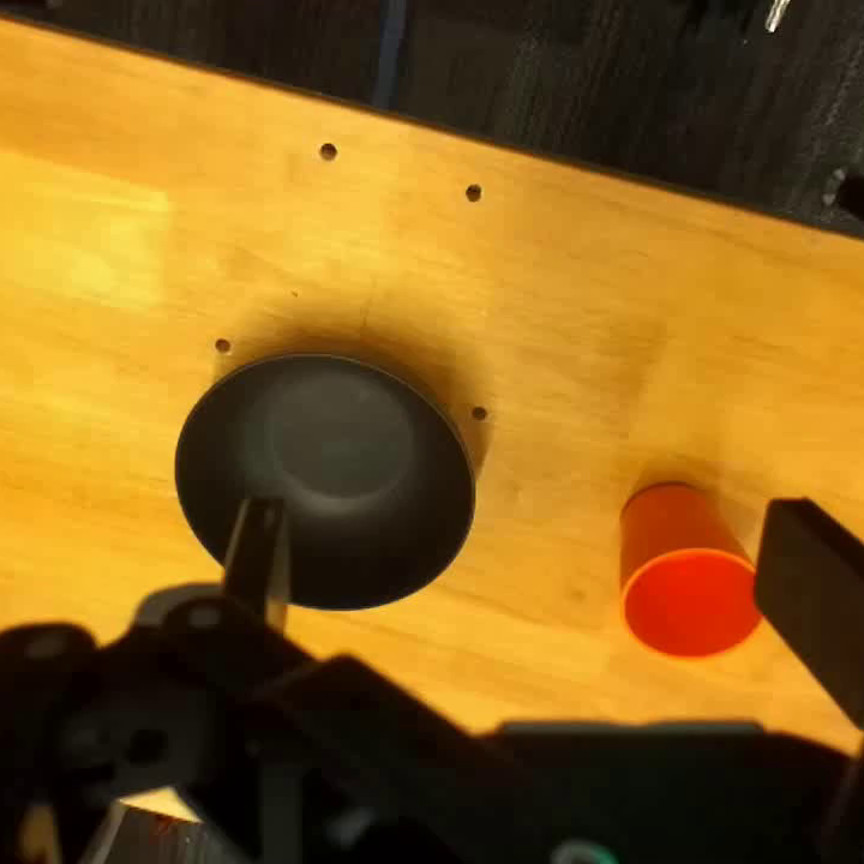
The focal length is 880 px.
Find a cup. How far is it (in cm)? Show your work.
Pixel: (688, 571)
Edge pixels: (690, 486), (690, 657)
Size in pixels = 657 - 486 = 171 px
Real size ≈ 9.9 cm
Distance = focal length × real size / size in pixels = 880 × 9.9 / 171 = 50.9 cm
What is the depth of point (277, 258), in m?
0.50
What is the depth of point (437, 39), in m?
1.19
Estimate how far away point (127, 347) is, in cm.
54.5
